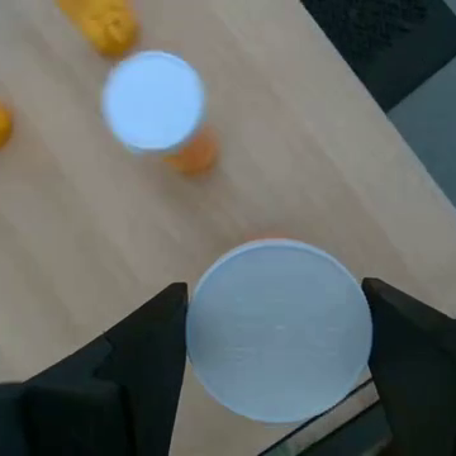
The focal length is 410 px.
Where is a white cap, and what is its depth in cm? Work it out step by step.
Location: (279, 312)
Edge pixels: (186, 331), (371, 331)
Apparent span = 371 - 186 = 185 px
True span: about 4.3 cm
Depth = focal length * true span / apparent span = 410 * 4.3 / 185 = 9.5 cm
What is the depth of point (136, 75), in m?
0.108
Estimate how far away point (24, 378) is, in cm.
17.3
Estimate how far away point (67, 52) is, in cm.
17.3
